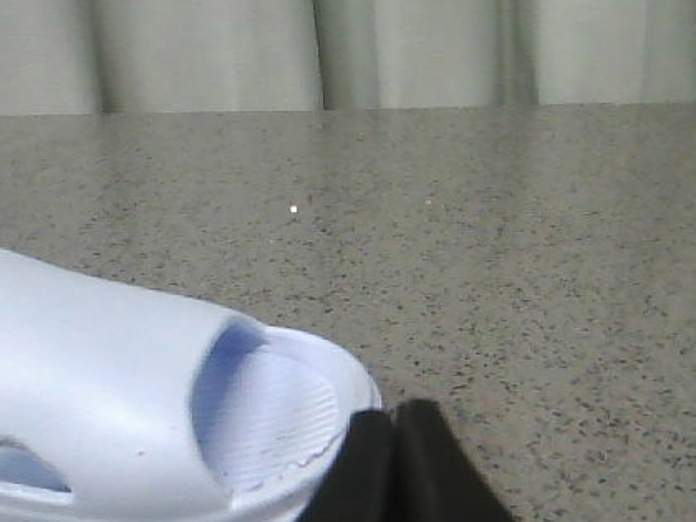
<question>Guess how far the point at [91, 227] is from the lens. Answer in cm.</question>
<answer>42.4 centimetres</answer>
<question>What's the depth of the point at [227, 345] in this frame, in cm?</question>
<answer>25.8 centimetres</answer>
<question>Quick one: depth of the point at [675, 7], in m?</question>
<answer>0.584 metres</answer>
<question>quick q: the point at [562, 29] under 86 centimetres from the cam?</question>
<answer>yes</answer>
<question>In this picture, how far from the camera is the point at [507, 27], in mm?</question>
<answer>600 millimetres</answer>
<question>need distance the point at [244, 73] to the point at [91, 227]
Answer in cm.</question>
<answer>23.1 centimetres</answer>
